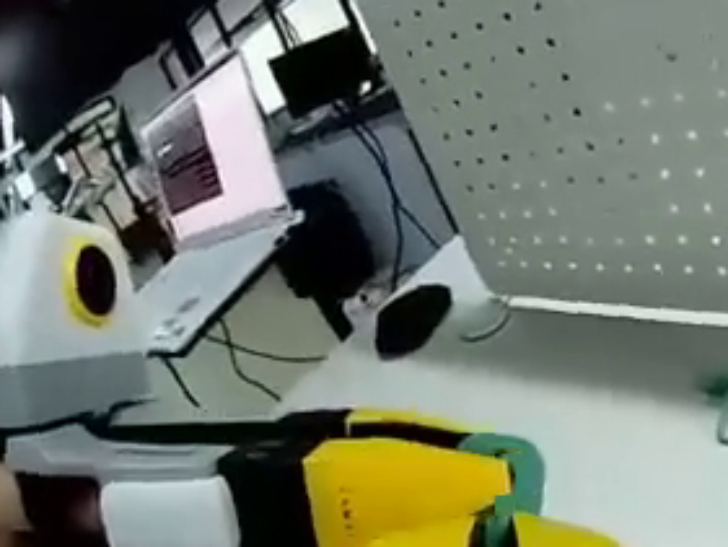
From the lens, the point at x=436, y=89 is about 41.8cm away.
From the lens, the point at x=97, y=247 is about 16.1cm away.
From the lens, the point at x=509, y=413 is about 39.0cm away.
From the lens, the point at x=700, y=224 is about 31.0cm away.
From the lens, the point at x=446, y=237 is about 231.3cm away.
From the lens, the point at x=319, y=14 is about 456.5cm away.
